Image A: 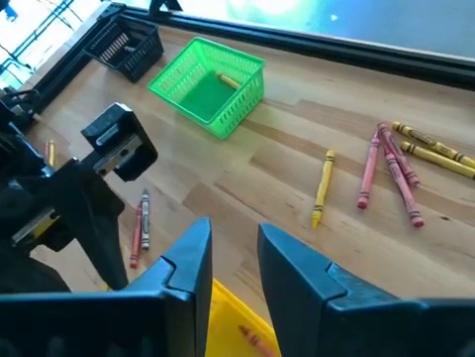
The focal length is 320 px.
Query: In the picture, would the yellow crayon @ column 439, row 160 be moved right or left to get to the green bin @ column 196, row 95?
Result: Left
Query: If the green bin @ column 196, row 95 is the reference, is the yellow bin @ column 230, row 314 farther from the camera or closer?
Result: Closer
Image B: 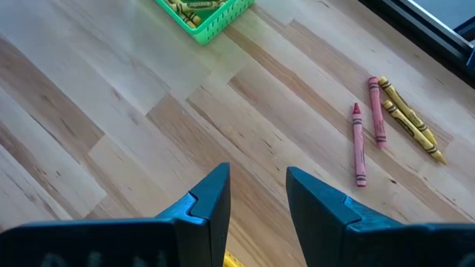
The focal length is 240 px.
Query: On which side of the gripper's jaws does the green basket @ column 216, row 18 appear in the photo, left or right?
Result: Left
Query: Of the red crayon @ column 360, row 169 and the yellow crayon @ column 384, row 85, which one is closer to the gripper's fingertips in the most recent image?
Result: The red crayon
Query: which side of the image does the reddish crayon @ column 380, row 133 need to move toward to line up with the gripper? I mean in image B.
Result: Left
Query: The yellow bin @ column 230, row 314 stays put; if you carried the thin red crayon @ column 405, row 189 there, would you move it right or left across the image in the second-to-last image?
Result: Left
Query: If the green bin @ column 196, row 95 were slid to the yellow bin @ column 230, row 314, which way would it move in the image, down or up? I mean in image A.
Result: Down
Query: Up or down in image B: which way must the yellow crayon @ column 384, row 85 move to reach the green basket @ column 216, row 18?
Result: Up
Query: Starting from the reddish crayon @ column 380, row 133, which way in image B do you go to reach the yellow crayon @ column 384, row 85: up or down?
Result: Up
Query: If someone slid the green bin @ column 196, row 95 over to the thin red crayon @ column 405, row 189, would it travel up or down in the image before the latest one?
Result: Down
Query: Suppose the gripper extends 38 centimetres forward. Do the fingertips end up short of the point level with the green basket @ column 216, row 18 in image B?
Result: No
